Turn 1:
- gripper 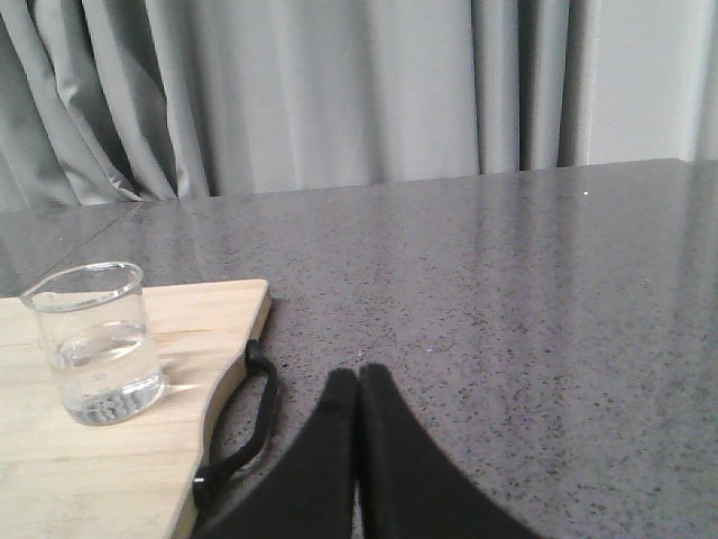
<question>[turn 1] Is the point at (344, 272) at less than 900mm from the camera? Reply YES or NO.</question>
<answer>YES</answer>
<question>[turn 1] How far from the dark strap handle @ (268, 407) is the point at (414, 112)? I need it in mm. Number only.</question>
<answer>485</answer>
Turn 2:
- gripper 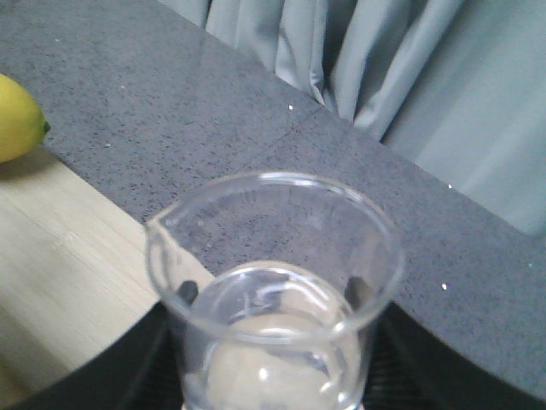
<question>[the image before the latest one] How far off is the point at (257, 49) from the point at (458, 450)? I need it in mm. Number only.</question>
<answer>560</answer>
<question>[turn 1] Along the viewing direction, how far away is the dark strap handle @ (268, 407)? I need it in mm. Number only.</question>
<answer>265</answer>
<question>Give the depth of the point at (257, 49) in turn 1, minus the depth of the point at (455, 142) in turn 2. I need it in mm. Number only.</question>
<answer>157</answer>
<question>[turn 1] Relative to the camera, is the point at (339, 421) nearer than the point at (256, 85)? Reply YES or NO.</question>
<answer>YES</answer>
